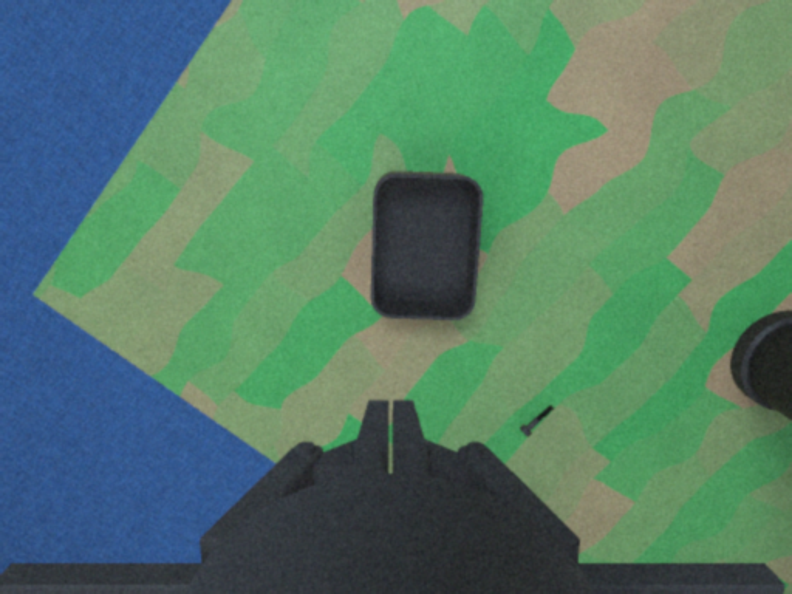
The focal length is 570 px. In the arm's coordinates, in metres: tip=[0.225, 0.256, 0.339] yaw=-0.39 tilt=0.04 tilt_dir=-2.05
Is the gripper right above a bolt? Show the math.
Bolt: at (535, 421)
Where the gripper would land: (392, 242)
Offset right in the picture ≈ 0.133 m
Offset up in the picture ≈ -0.165 m
Picture right, in the arm's axes = (cos(yaw), sin(yaw)) = (cos(-0.39), sin(-0.39)) = (0.925, -0.380)
Picture up, in the arm's axes = (-sin(yaw), cos(yaw)) = (0.380, 0.925)
Move = offset right · picture right + offset up · picture up = 0.133 · (0.925, -0.380) + (-0.165) · (0.380, 0.925) = (0.060, -0.203) m
Goal = tip + move = (0.225, 0.256) + (0.060, -0.203) = (0.285, 0.053) m
Length of the move = √(0.060² + (-0.203)²) = 0.212 m
Lined up (within 0.02 m)? 0.212 ≥ 0.02, so no
